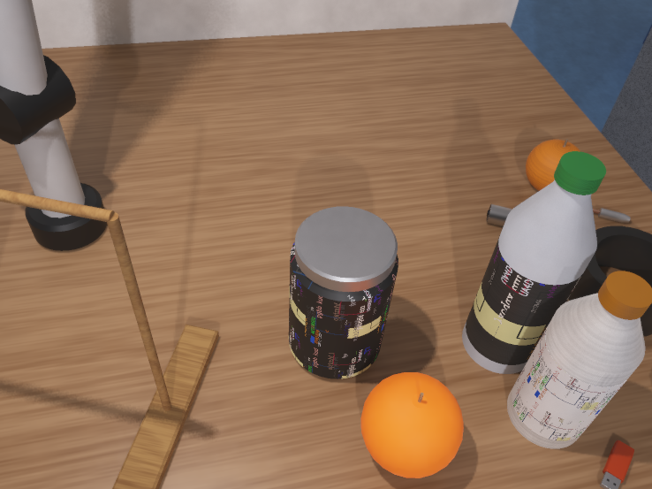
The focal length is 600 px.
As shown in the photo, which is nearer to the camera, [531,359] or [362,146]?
[531,359]

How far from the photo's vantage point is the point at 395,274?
1.466 feet

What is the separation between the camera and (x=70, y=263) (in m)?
0.585

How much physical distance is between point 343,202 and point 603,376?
1.121 ft

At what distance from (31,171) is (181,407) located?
0.252 meters

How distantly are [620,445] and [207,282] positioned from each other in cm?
38.7

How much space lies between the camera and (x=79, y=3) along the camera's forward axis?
81.0 centimetres

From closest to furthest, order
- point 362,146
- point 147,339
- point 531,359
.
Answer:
point 147,339 → point 531,359 → point 362,146

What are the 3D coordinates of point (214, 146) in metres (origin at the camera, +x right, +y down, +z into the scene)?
(-0.134, -0.118, 0.719)

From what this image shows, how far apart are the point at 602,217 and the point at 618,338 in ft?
1.043

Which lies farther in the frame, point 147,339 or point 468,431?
point 468,431

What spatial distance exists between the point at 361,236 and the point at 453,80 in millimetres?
489

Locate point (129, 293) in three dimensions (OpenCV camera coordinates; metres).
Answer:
(-0.119, 0.029, 0.363)

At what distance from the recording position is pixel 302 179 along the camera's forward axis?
688 mm

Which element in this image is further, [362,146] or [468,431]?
[362,146]

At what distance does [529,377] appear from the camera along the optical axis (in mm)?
458

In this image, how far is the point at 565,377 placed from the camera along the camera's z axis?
41.7 cm

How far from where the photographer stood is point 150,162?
0.692 metres

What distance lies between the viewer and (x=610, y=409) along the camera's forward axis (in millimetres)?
509

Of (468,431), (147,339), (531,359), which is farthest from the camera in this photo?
(468,431)

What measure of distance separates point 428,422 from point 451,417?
20 mm

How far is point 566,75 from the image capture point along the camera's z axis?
215.4 centimetres

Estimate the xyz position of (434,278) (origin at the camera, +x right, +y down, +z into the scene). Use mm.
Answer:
(109, 34, 598)
